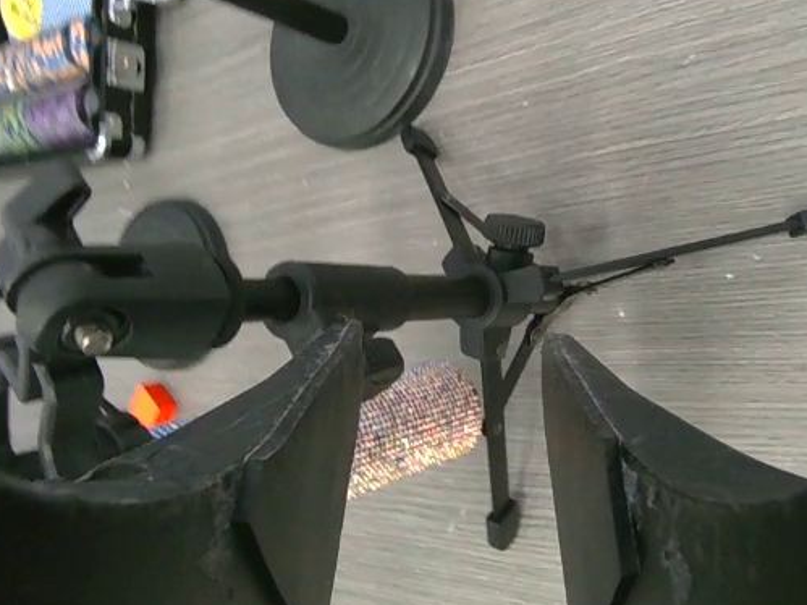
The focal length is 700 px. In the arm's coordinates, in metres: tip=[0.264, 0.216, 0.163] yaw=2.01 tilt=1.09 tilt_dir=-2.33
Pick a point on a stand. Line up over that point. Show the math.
Stand: pixel (359, 13)
Where the gripper would land: (674, 338)
Offset right in the picture ≈ -0.142 m
Offset up in the picture ≈ 0.157 m
Picture right, in the arm's axes = (cos(yaw), sin(yaw)) = (cos(2.01), sin(2.01)) = (-0.425, 0.905)
Picture up, in the arm's axes = (-sin(yaw), cos(yaw)) = (-0.905, -0.425)
Move = offset right · picture right + offset up · picture up = -0.142 · (-0.425, 0.905) + 0.157 · (-0.905, -0.425) = (-0.082, -0.195) m
Goal = tip + move = (0.264, 0.216) + (-0.082, -0.195) = (0.182, 0.021) m
Length of the move = √((-0.082)² + (-0.195)²) = 0.212 m
Lined up before the move (within 0.02 m)? 0.212 ≥ 0.02, so no
